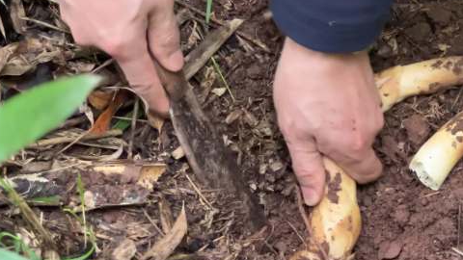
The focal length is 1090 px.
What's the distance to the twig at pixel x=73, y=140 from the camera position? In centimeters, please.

92.9 cm

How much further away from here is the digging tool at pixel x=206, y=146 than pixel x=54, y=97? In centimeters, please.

29.1 cm

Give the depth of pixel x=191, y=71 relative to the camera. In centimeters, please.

96.9 cm

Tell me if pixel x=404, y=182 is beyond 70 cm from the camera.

yep

